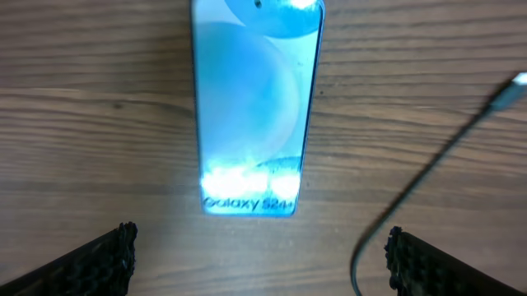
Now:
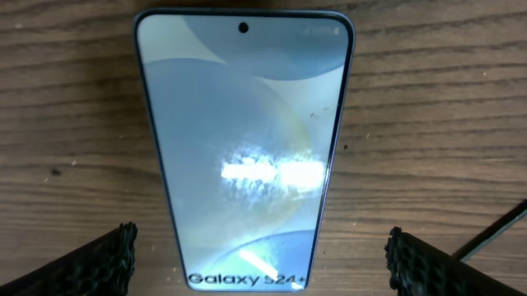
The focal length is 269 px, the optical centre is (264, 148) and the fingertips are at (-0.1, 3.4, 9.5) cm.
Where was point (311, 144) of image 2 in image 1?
[298, 86]
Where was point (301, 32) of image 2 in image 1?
[292, 7]
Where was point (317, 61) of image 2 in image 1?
[302, 26]
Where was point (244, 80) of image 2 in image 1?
[256, 39]
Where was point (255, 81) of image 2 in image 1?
[263, 39]
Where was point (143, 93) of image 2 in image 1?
[190, 49]
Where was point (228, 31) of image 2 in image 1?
[250, 6]
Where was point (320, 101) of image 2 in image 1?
[304, 54]
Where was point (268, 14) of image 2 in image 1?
out of view
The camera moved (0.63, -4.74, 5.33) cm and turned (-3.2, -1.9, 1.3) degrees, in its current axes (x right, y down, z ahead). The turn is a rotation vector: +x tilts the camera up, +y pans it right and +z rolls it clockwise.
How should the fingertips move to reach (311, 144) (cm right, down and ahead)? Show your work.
Same point in image 1: (298, 86)
Lens distortion: small
Corrected for the turn = (298, 86) rotated by (3.2, 1.9, -1.3) degrees = (306, 69)
Shift in y = 69 - 144 = -75 px
Pixels from centre = 69 - 148 = -79 px
Depth = (focal length * move down - pixels from centre * move ahead) / shift = (269 * (-4.74) - (-79) * 5.33) / (-75) = (-1275.06 - (-421.07)) / (-75) = -853.99 / (-75) = 11.4 cm
Right of the camera = (x - centre x) * depth / focal length = (311 - 264) * 11.4 / 269 = 2.0 cm
Down from the camera = (y - centre y) * depth / focal length = (144 - 148) * 11.4 / 269 = -0.2 cm
Offset = (right, down, depth) - fingertips = (2.0, -0.2, 11.4) - (-0.1, 3.4, 9.5) = (2.1, -3.6, 1.9) cm
If I closed now, would that point be between the fingertips? no
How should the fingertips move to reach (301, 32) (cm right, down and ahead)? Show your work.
Same point in image 1: (292, 7)
Lens distortion: small
Corrected for the turn = (292, 7) rotated by (3.2, 1.9, -1.3) degrees = (299, -14)
Shift in y = -14 - 32 = -46 px
Pixels from centre = -14 - 148 = -162 px
Depth = (focal length * move down - pixels from centre * move ahead) / shift = (269 * (-4.74) - (-162) * 5.33) / (-46) = (-1275.06 - (-863.46)) / (-46) = -411.6 / (-46) = 8.9 cm
Right of the camera = (x - centre x) * depth / focal length = (301 - 264) * 8.9 / 269 = 1.2 cm
Down from the camera = (y - centre y) * depth / focal length = (32 - 148) * 8.9 / 269 = -3.8 cm
Offset = (right, down, depth) - fingertips = (1.2, -3.8, 8.9) - (-0.1, 3.4, 9.5) = (1.3, -7.2, -0.6) cm
If I closed now, would that point be between the fingertips? no
